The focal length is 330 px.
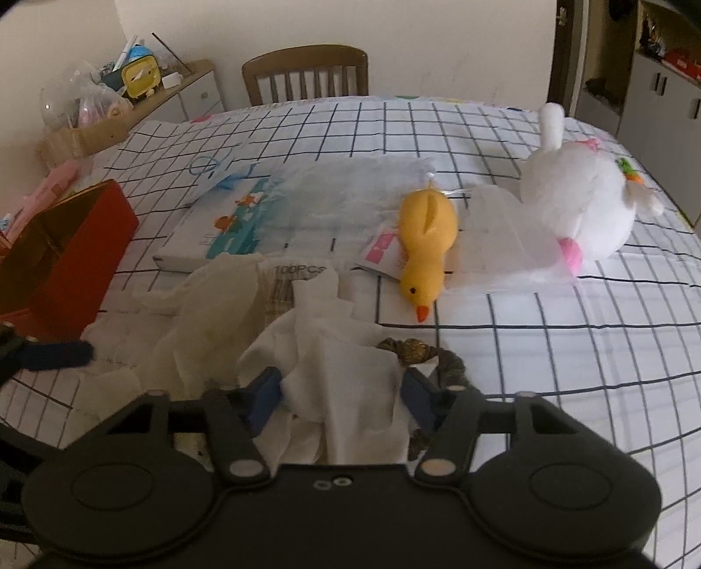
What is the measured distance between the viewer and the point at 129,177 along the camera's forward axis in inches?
15.70

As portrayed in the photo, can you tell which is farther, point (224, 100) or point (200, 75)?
point (224, 100)

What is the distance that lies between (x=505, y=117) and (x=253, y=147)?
1.223ft

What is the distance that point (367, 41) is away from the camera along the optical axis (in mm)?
852

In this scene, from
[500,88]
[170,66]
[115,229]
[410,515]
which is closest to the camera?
[410,515]

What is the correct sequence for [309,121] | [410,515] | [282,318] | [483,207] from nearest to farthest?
[410,515] < [282,318] < [483,207] < [309,121]

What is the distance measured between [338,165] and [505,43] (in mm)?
1058

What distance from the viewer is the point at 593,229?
18.2cm

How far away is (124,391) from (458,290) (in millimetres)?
223

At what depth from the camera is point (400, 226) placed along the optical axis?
0.234 meters

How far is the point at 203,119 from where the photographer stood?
505 mm

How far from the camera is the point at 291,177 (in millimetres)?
312

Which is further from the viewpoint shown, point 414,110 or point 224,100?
point 224,100

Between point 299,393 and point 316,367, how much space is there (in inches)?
0.57

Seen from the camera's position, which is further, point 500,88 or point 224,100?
point 224,100

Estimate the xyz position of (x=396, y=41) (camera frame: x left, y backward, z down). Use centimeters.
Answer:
(-17.5, -84.5, -87.7)

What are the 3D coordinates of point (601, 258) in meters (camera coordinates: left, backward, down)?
(-0.204, -0.198, -0.032)

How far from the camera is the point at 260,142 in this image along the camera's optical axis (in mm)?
392

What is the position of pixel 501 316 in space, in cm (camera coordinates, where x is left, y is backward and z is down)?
(-10.2, -19.5, 1.1)

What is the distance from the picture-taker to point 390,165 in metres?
0.316

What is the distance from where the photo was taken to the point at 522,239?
198mm

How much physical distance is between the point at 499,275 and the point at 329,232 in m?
0.136

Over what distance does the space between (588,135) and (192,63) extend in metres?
1.232
